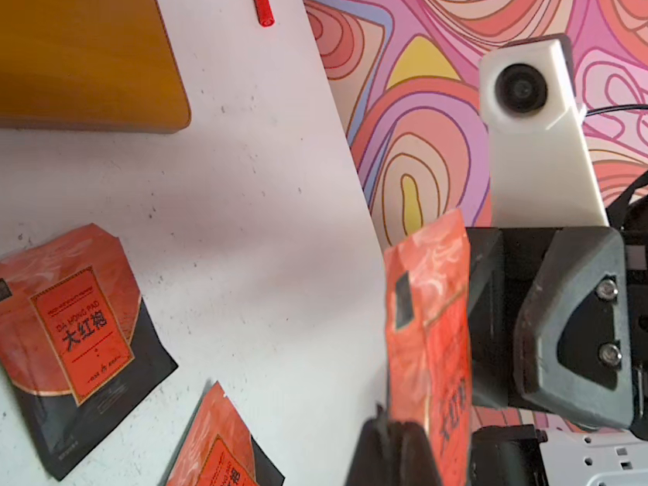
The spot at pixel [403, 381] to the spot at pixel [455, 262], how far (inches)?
That's roughly 1.3 inches.
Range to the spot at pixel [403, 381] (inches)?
4.1 inches from the camera.
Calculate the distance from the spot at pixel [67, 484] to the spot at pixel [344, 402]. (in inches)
Roughly 11.0 inches in a straight line.
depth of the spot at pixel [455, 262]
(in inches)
Estimated at 5.0 inches.
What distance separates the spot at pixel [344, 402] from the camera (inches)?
The depth is 19.6 inches.
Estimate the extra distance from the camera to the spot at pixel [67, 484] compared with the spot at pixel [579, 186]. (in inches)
Approximately 1.3 inches.
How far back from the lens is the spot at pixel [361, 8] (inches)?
30.7 inches, roughly.
